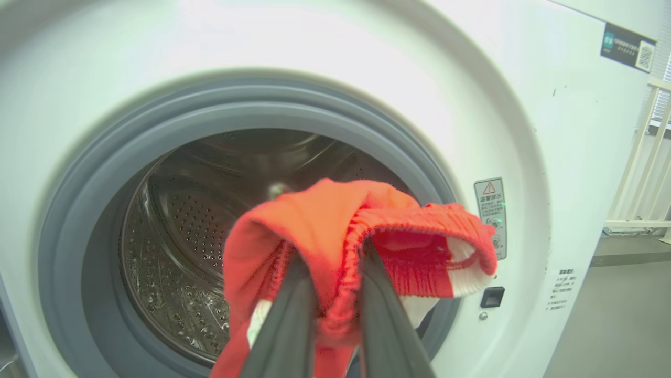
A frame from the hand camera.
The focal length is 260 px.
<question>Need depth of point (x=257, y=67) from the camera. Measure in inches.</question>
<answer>6</answer>
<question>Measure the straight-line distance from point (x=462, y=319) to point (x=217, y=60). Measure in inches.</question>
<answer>11</answer>
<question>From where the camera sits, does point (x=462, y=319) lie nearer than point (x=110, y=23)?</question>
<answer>No</answer>
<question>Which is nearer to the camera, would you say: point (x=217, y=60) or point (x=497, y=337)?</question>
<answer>point (x=217, y=60)</answer>
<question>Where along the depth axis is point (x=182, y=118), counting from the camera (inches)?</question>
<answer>6</answer>
